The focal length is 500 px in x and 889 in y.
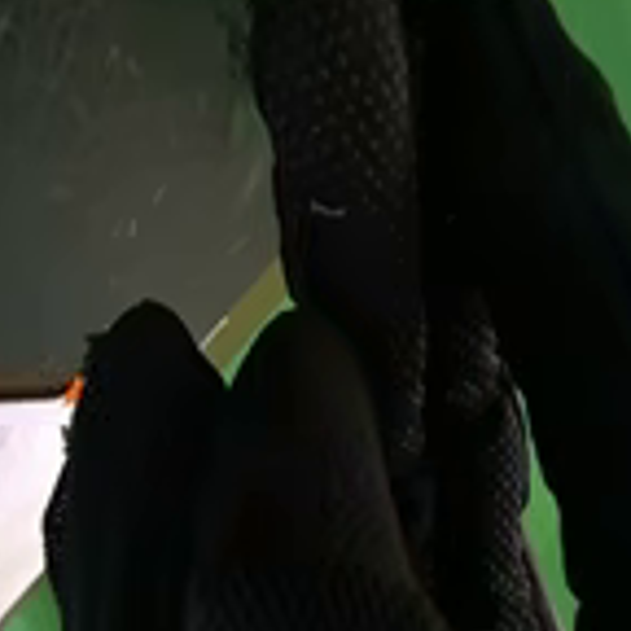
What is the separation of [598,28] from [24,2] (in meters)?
1.399

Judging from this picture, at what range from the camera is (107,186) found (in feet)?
0.440

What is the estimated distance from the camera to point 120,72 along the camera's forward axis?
0.109 meters

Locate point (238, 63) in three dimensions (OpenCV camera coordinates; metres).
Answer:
(-0.022, -0.040, 0.143)

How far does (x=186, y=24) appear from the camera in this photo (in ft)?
0.378

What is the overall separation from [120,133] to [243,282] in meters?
0.185

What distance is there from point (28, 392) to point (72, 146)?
0.089 metres

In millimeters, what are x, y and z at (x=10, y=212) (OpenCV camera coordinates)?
(-69, -13, 113)

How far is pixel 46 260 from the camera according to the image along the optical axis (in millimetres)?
135

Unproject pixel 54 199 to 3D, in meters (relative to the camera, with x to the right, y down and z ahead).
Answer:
(-0.063, -0.016, 0.121)

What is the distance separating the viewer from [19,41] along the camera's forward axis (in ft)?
0.284

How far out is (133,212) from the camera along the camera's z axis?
0.153 meters

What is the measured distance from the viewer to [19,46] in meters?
0.087

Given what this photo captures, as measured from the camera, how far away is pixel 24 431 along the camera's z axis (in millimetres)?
200

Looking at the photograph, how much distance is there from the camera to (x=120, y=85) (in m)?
0.113
